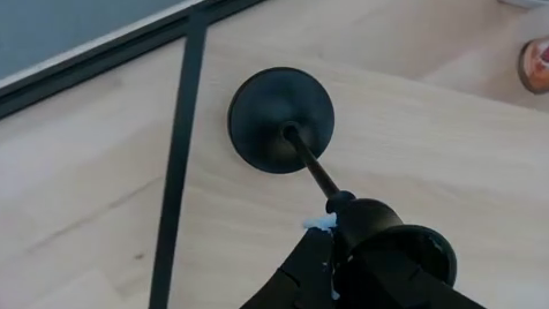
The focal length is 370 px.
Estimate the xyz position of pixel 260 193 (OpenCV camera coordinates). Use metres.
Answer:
(-0.010, 0.027, 0.260)

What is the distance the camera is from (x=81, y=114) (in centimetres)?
37.0

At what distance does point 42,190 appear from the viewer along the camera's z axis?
36.3cm

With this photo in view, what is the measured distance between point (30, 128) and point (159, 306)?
0.782 feet

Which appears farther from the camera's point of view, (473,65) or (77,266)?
(473,65)

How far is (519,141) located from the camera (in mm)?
313

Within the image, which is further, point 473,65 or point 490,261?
point 473,65

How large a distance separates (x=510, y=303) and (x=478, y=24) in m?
0.34

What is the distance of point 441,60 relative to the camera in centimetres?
46.0

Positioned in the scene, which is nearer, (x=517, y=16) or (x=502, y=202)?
(x=502, y=202)

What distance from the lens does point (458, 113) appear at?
0.976 feet

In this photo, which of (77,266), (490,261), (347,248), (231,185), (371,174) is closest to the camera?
(347,248)

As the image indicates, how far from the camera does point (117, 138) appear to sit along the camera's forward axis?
0.38m

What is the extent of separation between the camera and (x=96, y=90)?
14.68 inches

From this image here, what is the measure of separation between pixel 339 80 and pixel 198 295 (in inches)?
7.08

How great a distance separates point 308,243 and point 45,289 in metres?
0.38

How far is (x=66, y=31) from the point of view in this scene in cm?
111.7

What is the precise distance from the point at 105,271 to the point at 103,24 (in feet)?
3.18

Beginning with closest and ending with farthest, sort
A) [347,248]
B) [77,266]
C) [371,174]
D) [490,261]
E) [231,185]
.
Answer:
[347,248], [231,185], [371,174], [490,261], [77,266]

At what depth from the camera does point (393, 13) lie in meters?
0.44

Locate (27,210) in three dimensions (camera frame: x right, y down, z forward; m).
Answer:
(-0.232, 0.053, 0.361)

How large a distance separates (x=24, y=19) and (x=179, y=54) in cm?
96.9

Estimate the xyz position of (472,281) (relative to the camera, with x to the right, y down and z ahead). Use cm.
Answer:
(17.0, 10.9, 30.4)
